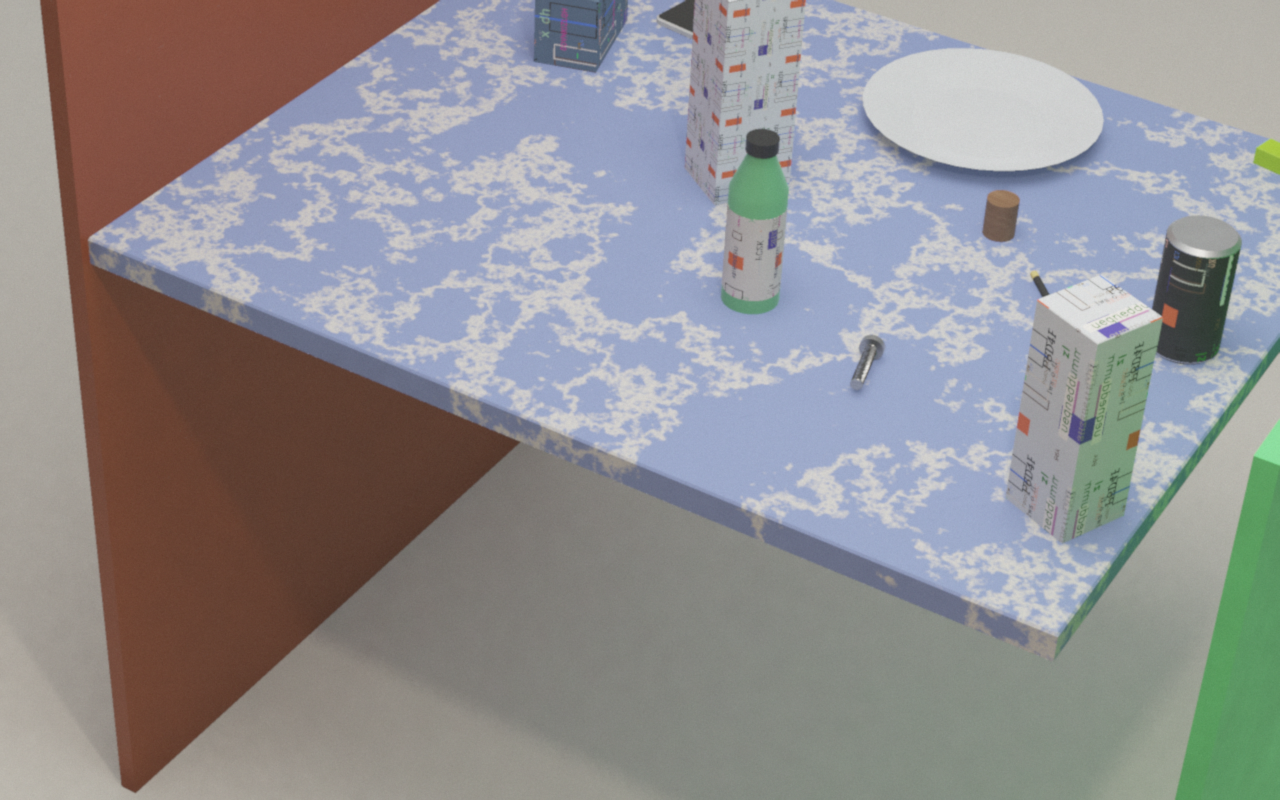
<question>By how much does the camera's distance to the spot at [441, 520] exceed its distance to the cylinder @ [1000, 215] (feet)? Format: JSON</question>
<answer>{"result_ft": 2.5}</answer>
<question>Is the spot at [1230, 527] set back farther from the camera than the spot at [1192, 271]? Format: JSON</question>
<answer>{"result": true}</answer>
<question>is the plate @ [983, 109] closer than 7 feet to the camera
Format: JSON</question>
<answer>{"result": false}</answer>
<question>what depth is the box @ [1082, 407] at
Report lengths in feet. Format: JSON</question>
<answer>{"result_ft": 6.8}</answer>
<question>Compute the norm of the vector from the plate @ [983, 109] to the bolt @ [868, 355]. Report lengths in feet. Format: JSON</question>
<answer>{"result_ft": 1.6}</answer>
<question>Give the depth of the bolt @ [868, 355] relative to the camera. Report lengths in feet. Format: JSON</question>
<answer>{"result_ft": 7.7}</answer>
